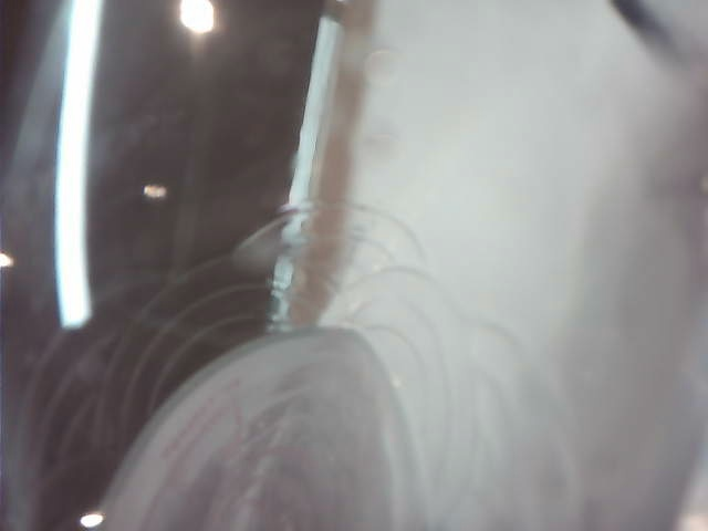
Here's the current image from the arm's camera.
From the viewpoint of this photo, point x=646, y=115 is 17cm away.
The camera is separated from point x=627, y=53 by 19cm.
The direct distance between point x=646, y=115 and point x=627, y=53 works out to 3cm.
